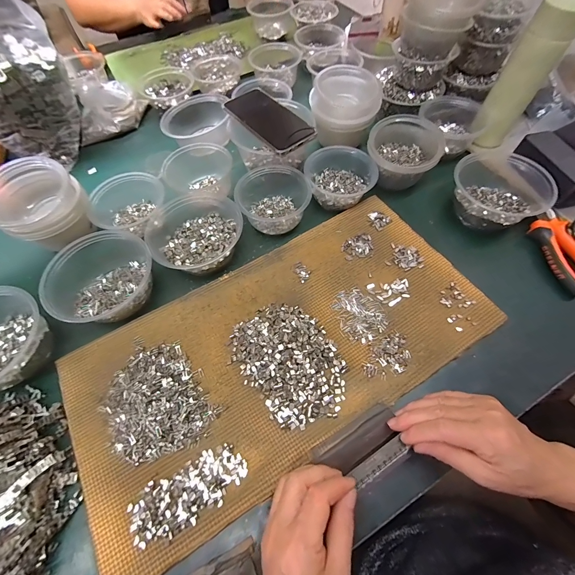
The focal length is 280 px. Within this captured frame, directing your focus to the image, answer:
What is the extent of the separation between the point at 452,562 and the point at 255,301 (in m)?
0.33

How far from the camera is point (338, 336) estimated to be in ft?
1.21

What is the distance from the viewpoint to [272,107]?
0.46 metres

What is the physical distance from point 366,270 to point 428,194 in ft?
0.75

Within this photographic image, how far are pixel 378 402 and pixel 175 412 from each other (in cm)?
23.2

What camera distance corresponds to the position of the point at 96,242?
15.22 inches

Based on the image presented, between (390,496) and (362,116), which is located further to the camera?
(362,116)

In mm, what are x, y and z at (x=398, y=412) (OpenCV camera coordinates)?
(122, 138, 314)

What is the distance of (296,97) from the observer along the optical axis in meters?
0.69

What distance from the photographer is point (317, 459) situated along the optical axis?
0.30 m

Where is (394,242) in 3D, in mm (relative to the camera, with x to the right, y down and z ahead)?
(165, -70, 438)

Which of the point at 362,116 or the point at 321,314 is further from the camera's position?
the point at 362,116

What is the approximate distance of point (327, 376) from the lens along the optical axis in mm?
343

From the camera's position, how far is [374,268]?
41.7cm

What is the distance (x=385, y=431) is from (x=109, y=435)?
307mm

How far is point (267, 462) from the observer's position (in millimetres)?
304

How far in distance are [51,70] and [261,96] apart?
1.155 feet

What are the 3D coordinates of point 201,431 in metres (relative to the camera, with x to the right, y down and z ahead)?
(-0.097, 0.161, 0.319)

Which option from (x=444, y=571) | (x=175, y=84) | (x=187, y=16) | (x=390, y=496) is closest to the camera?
(x=444, y=571)

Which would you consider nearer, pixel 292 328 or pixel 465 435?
pixel 465 435

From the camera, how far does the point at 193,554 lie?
0.27 meters

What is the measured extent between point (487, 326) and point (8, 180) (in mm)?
673

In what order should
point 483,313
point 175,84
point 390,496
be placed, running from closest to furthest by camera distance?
1. point 390,496
2. point 483,313
3. point 175,84
